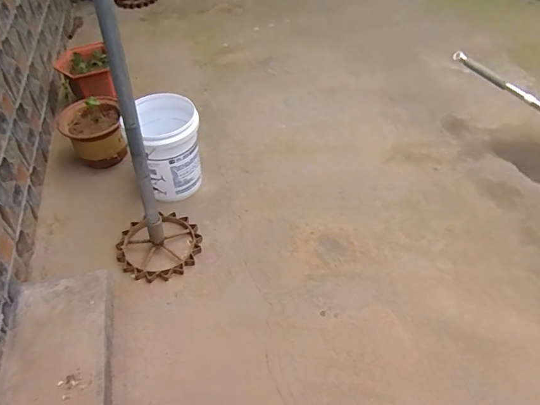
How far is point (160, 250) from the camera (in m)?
1.551
